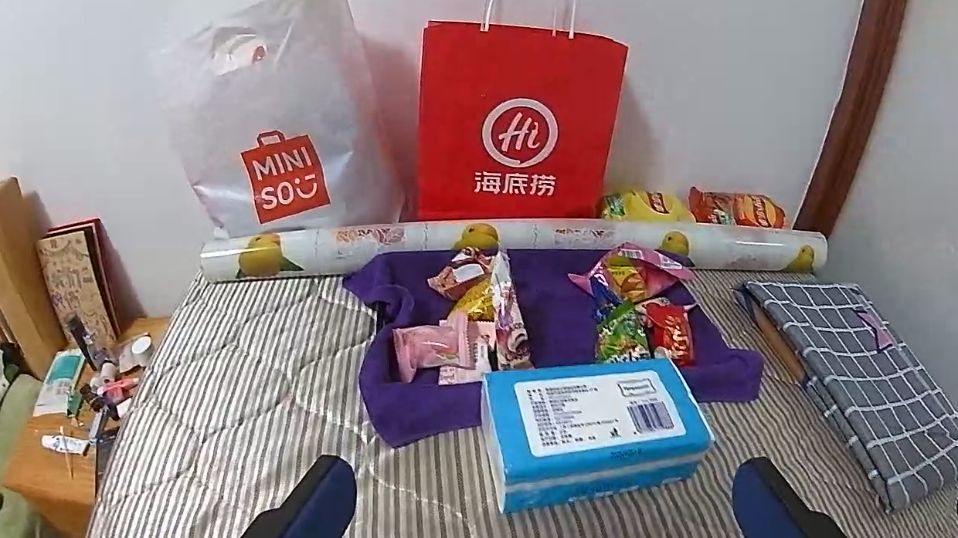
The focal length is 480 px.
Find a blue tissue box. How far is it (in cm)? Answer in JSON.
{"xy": [567, 434], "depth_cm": 31.0}
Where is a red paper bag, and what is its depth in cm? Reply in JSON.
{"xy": [515, 106], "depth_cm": 47.9}
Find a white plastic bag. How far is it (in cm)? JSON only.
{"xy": [266, 96], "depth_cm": 37.0}
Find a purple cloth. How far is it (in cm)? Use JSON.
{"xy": [417, 410], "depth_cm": 34.7}
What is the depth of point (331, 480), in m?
0.096
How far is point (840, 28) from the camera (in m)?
0.557
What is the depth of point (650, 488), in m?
0.350
